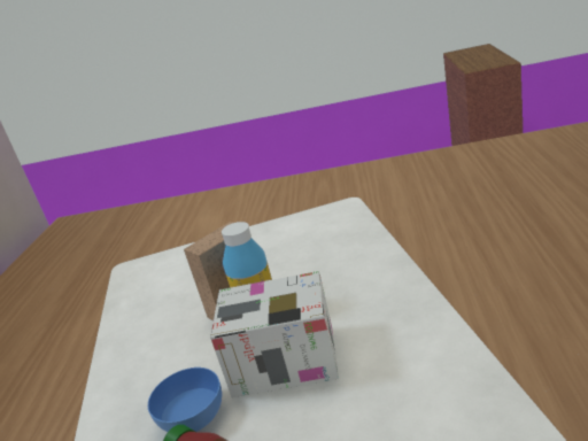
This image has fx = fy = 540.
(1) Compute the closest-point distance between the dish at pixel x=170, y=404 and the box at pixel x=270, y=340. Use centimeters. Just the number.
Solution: 0.5
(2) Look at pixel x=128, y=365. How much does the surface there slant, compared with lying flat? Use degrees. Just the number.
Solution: 0
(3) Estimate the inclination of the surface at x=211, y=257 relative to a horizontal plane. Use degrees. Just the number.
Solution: 90
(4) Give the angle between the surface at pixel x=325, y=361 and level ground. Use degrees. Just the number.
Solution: 90
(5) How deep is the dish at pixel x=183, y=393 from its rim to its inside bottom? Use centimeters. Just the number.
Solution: 2.2
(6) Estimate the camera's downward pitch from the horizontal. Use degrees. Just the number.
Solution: 26
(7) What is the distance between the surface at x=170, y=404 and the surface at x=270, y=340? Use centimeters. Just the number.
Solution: 12.4
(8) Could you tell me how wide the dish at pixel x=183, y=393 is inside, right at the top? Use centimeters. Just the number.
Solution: 6.7
